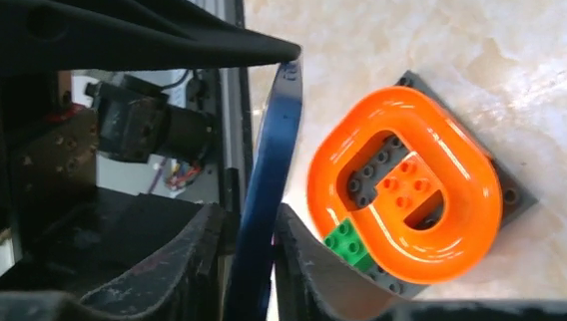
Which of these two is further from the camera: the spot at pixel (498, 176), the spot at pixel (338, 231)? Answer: the spot at pixel (338, 231)
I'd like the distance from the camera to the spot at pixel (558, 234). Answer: 9.6 inches
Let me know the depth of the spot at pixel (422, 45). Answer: 13.0 inches
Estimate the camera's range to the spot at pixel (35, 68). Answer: 3.9 inches
